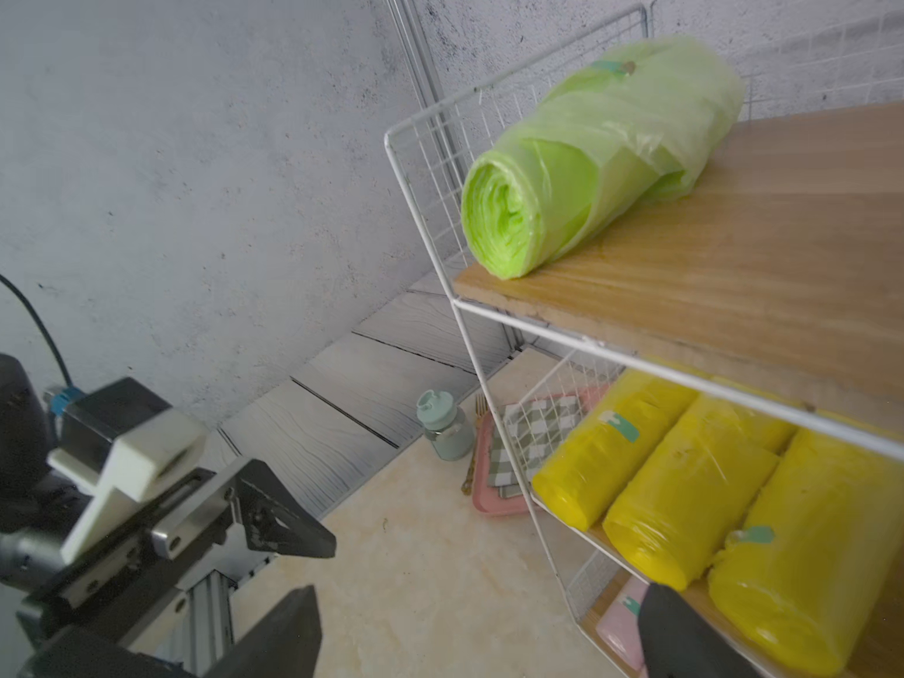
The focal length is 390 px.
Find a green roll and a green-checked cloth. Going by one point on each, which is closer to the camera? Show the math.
Green roll: pixel (617, 139), depth ≈ 14.7 cm
Green-checked cloth: pixel (539, 421), depth ≈ 66.0 cm
Comparison: 14.7 < 66.0
Closer: green roll
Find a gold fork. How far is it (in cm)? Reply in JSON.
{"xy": [465, 489], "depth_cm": 63.1}
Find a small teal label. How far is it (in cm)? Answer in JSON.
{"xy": [609, 416], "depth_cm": 26.2}
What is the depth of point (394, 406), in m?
0.78
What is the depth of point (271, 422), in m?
0.65
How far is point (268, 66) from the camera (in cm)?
51.9
